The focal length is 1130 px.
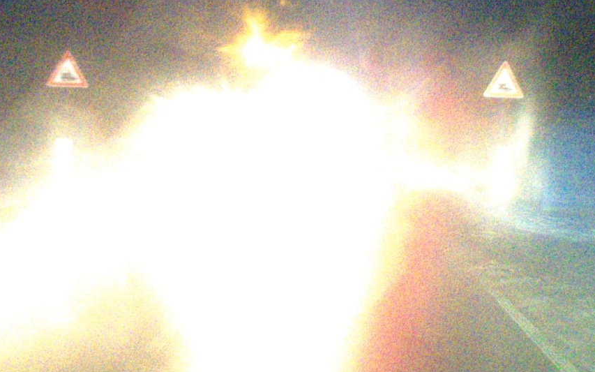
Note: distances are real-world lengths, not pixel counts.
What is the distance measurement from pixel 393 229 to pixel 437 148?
1.94m

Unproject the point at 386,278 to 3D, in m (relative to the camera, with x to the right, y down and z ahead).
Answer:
(1.06, 1.04, 13.32)

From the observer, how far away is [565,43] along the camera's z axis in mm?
23768

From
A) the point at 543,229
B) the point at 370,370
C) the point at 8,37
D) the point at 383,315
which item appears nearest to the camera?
the point at 370,370

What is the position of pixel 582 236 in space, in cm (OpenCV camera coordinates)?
(493, 84, 1929)

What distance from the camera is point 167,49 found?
2477cm

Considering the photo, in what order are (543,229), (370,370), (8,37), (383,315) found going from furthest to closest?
(8,37)
(543,229)
(383,315)
(370,370)

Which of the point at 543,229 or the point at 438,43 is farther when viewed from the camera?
the point at 438,43

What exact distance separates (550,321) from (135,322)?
366 centimetres

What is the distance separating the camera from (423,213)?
970 inches

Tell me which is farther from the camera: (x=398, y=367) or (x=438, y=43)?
(x=438, y=43)

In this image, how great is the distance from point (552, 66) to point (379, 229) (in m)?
5.04

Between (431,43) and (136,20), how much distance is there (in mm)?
6409

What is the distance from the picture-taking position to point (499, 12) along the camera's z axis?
24065 millimetres

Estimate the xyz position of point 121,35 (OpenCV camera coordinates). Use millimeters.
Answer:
(-3808, -3100, 24660)

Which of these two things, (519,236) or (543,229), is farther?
(519,236)

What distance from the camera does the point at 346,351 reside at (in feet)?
28.1

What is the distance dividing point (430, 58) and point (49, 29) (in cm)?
819

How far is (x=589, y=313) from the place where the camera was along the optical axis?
10.6m

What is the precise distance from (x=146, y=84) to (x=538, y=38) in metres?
8.54

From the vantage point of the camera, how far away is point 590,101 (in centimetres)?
2384

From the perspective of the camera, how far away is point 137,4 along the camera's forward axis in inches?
968

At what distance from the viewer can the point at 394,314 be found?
10.5 m
